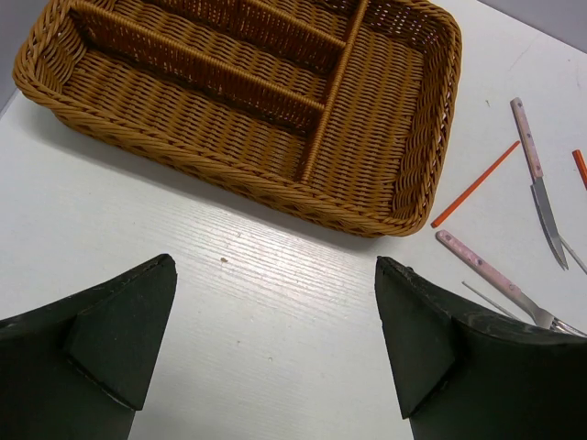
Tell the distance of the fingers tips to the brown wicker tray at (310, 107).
Estimated at 24.8 centimetres.
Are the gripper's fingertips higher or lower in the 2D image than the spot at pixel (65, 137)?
The gripper's fingertips are lower in the 2D image.
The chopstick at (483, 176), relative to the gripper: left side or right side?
Right, no doubt.
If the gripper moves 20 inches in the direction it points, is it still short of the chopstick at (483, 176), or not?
No.
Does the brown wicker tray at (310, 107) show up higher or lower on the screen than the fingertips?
In the camera image, the brown wicker tray at (310, 107) appears higher than the fingertips.
